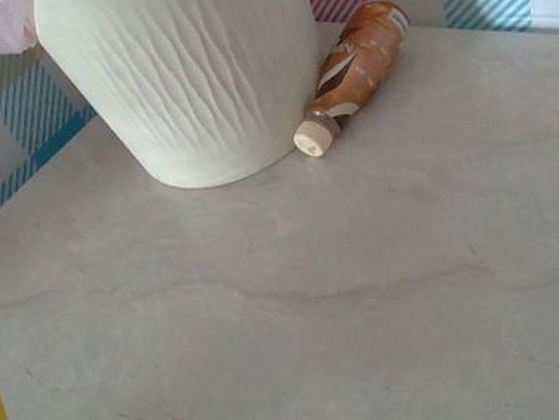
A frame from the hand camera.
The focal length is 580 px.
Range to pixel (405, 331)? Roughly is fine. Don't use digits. Three hundred eighty-seven millimetres.
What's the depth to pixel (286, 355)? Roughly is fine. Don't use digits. Four hundred seven millimetres.
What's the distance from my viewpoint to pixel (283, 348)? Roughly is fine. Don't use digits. Four hundred eleven millimetres.
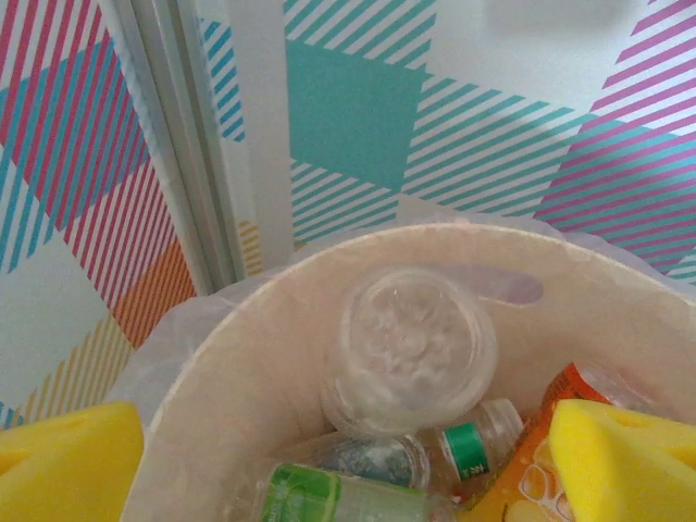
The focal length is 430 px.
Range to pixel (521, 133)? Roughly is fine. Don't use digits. Two hundred thirty-eight millimetres.
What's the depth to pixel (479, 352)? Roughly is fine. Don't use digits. Two hundred fifty-six millimetres.
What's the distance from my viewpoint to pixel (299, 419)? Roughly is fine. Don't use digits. Two hundred fifty millimetres.
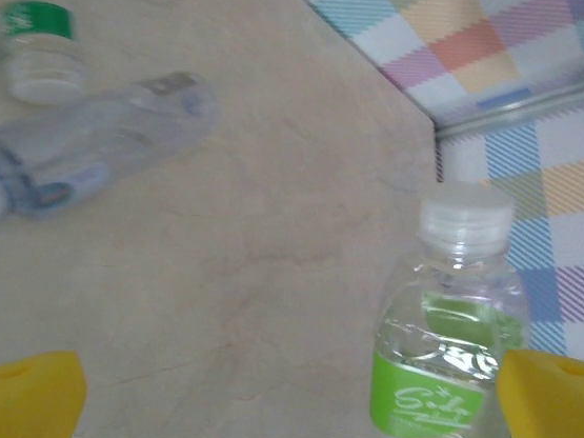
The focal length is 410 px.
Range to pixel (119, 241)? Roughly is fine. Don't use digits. Two hundred ninety-five millimetres.
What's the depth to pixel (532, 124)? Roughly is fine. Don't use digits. Seven hundred fifty-three millimetres.
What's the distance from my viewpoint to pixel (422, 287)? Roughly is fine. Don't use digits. One hundred sixty-four millimetres.
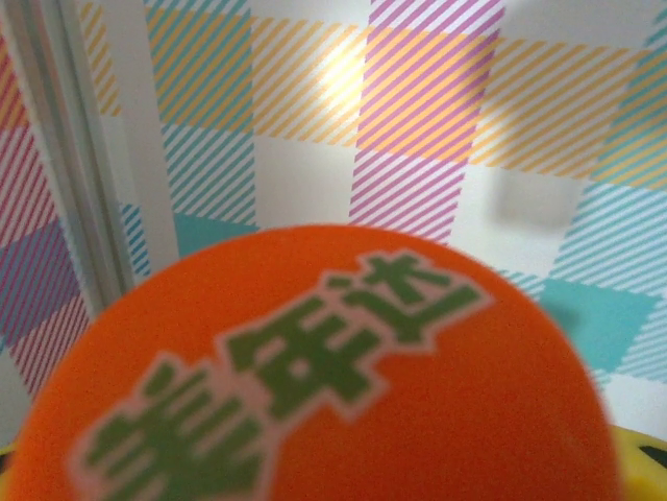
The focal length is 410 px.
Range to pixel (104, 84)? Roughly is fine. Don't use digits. Three hundred fifty-one millimetres.
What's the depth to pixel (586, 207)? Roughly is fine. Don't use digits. Three hundred ten millimetres.
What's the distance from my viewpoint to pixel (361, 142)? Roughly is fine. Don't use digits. Three hundred twenty-six millimetres.
